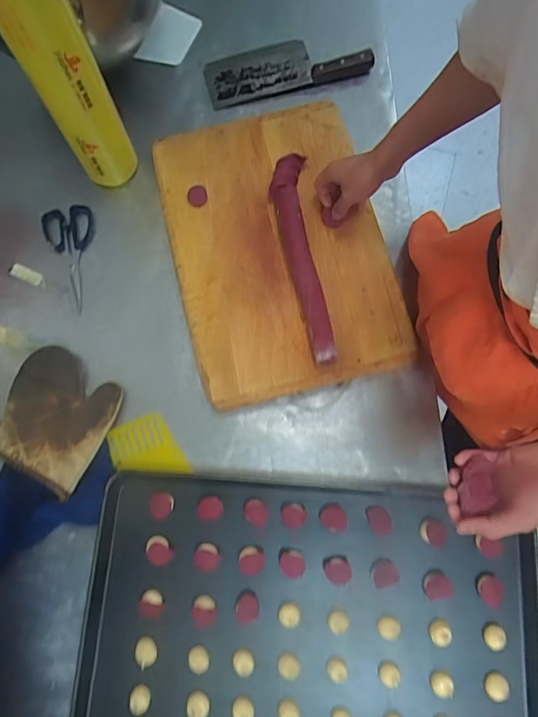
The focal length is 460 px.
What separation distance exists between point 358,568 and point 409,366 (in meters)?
0.299

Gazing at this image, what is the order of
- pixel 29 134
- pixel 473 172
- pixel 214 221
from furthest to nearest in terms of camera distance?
pixel 473 172 > pixel 29 134 > pixel 214 221

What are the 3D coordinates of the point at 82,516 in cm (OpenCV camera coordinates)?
(-26.1, 22.2, 64.0)

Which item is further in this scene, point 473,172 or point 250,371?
point 473,172

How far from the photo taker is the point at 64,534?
66.0 cm

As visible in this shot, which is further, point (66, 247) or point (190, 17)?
point (190, 17)

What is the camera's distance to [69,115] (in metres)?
0.659

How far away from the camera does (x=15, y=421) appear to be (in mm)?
675

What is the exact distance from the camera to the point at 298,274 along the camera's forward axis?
69.9 centimetres

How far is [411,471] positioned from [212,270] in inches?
16.76

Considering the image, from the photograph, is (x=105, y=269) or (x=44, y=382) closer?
(x=44, y=382)

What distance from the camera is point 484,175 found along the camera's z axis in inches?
67.12

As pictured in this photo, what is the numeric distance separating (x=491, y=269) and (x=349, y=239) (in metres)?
0.250

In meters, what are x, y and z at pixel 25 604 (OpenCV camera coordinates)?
(-0.339, 0.343, 0.632)

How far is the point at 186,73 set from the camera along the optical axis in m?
0.874

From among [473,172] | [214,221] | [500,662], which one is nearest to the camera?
[500,662]

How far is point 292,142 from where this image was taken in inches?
31.67

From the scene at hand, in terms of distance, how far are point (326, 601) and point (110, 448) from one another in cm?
37.7

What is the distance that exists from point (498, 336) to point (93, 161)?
2.139 feet

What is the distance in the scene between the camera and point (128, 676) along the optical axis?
599mm

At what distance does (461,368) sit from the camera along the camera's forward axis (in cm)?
55.9

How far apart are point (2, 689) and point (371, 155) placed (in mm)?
866

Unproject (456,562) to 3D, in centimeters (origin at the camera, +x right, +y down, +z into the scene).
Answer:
(26.2, 28.5, 63.1)
